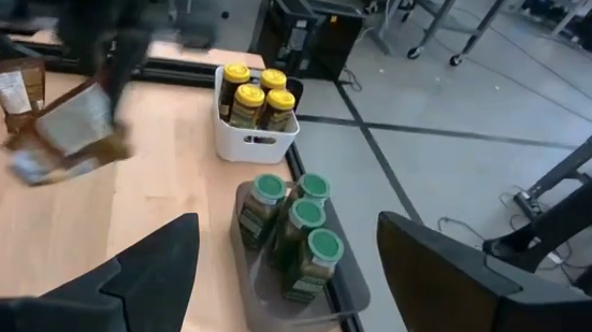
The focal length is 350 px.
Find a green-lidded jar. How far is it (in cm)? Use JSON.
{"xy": [321, 249], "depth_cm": 40.0}
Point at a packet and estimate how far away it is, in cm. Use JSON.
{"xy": [16, 75], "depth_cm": 49.0}
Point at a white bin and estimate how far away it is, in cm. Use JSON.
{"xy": [237, 148], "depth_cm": 60.1}
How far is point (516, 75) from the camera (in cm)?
407.2
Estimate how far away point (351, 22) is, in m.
2.465
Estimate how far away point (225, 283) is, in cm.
46.1
